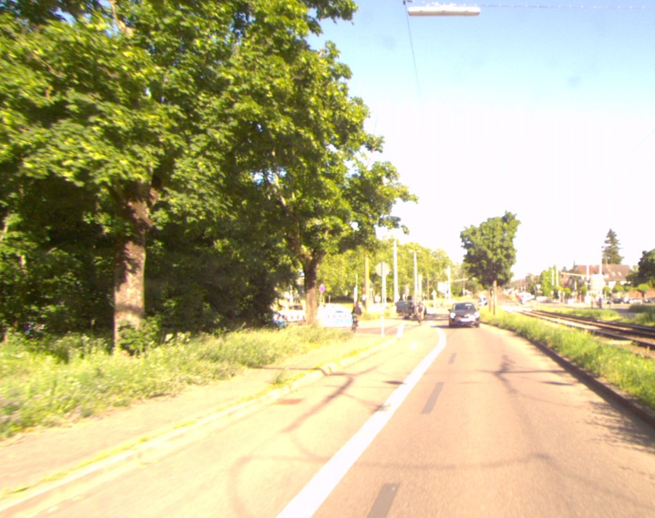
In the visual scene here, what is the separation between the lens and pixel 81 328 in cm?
1752

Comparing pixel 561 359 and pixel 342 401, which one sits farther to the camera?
pixel 561 359

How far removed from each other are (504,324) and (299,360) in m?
17.2

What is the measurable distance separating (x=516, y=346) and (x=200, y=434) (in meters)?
13.7

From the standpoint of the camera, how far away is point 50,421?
7.61m

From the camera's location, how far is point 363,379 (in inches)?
475

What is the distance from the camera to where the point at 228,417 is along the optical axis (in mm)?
8247

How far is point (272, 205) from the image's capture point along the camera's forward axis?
890 inches

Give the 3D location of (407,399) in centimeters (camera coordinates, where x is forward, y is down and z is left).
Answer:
(908, 244, -143)

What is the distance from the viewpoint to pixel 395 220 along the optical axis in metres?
25.3

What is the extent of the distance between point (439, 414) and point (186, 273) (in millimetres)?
15601

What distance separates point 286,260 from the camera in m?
31.4

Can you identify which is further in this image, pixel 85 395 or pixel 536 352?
pixel 536 352

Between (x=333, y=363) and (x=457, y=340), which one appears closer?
(x=333, y=363)

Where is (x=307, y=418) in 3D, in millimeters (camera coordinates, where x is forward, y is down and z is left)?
(8257, 2424, 216)

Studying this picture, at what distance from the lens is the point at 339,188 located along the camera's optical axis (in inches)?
826

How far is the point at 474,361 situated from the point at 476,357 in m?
0.66

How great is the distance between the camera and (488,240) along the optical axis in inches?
1648

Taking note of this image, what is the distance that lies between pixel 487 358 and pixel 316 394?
6636 mm

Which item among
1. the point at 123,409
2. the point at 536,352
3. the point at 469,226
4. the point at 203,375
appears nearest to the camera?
the point at 123,409

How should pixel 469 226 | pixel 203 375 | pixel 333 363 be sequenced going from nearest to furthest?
pixel 203 375 → pixel 333 363 → pixel 469 226

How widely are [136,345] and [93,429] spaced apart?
350 centimetres

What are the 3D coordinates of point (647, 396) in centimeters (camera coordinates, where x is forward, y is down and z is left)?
(646, 190, -446)
